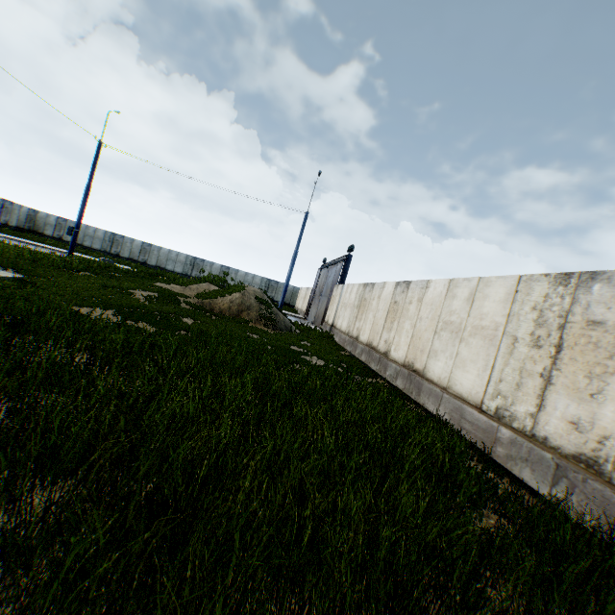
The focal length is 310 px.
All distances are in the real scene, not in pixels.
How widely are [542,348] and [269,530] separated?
5.69m

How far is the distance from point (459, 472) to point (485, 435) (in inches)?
90.4

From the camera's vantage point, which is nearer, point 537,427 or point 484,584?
point 484,584

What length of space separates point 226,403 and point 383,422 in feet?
9.54

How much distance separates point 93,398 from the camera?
3.17m

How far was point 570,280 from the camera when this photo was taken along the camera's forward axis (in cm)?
533

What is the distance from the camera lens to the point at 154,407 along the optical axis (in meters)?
3.32

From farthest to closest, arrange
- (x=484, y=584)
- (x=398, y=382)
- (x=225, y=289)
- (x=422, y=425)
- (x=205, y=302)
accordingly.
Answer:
1. (x=225, y=289)
2. (x=205, y=302)
3. (x=398, y=382)
4. (x=422, y=425)
5. (x=484, y=584)

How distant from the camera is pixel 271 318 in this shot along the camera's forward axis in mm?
16406

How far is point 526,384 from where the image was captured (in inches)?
220

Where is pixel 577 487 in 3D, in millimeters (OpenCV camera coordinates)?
(3801, 2541, 4336)

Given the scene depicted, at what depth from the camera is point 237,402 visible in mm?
4426

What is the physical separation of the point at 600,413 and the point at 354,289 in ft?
45.7

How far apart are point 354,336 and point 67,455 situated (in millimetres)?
13804

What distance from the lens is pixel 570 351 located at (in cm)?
499

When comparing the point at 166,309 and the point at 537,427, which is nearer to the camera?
the point at 537,427

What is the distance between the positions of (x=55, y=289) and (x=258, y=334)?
22.6 ft

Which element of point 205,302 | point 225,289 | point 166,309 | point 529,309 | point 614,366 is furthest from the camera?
point 225,289

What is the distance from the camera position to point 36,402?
321cm

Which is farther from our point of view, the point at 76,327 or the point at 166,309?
the point at 166,309

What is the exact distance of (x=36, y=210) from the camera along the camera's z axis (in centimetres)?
4069

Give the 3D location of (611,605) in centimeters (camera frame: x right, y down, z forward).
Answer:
(249, 244, 252)

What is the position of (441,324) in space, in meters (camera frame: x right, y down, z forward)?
(3.76, 0.47, 8.63)
